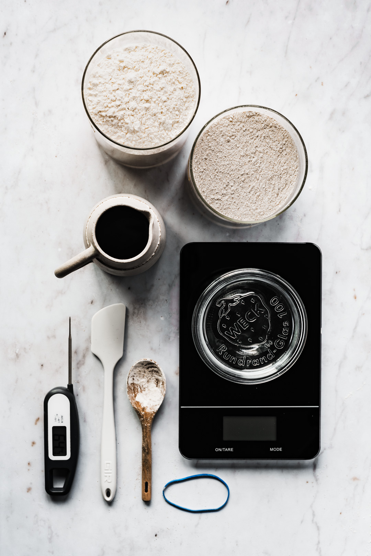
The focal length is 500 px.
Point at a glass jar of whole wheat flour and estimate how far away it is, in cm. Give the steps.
Position in the image: (247, 167)
Edges: (205, 215), (286, 118)
Size in pixels = sqrt((286 - 205)^2 + (215 - 118)^2) = 126 px
Real size ≈ 11.8 cm
Depth = focal length * real size / size in pixels = 500 * 11.8 / 126 = 46.8 cm
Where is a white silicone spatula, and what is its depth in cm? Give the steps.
Position in the image: (108, 356)
Edges: (108, 500), (109, 306)
Size in pixels = sqrt((109 - 108)^2 + (500 - 306)^2) = 194 px
Real size ≈ 19.8 cm
Depth = focal length * real size / size in pixels = 500 * 19.8 / 194 = 51.0 cm
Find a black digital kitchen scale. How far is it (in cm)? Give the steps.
Position in the image: (249, 351)
Edges: (249, 457), (251, 244)
Size in pixels = sqrt((251 - 249)^2 + (457 - 244)^2) = 213 px
Real size ≈ 21.9 cm
Depth = focal length * real size / size in pixels = 500 * 21.9 / 213 = 51.4 cm
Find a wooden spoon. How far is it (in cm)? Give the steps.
Position in the image: (146, 410)
Edges: (146, 358), (146, 501)
Size in pixels = 501 - 358 = 143 px
Real size ≈ 14.6 cm
Depth = focal length * real size / size in pixels = 500 * 14.6 / 143 = 51.0 cm
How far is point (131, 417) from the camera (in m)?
0.519
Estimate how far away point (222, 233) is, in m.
0.520
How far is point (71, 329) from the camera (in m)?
0.519
